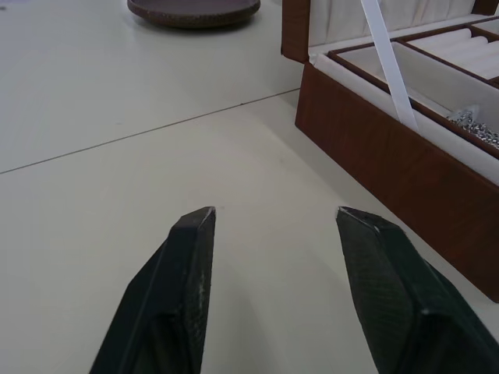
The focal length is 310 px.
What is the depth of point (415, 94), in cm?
21.1
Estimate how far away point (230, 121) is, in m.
0.250
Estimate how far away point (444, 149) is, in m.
0.147
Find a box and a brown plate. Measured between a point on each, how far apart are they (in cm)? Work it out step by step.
Box: at (435, 175), depth: about 15.4 cm
Brown plate: at (185, 15), depth: about 35.4 cm
Difference in the image plane: about 25.3 cm
Depth difference = 35.4 - 15.4 = 20.0 cm
Straight-line distance = sqrt(difference in the image plane^2 + depth difference^2) = sqrt(25.3^2 + 20.0^2) = 32.3 cm
